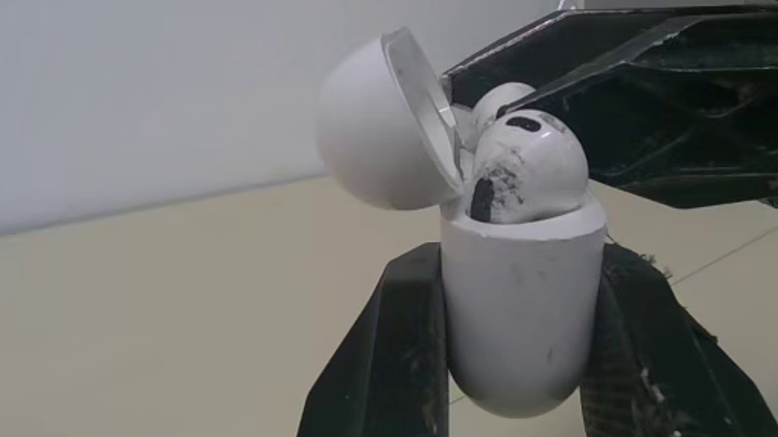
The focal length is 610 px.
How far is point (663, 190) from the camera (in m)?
0.08
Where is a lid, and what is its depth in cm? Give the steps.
Position in the image: (385, 121)
Opposite edges: (353, 52), (417, 207)
Apparent size = √((417 - 353)² + (207 - 52)²) = 168 px
Physical size ≈ 2.0 cm
Distance from the camera = focal length · physical size / apparent size = 610 · 2.0 / 168 = 7.3 cm
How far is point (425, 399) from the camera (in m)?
0.06
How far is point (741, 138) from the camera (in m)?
0.08
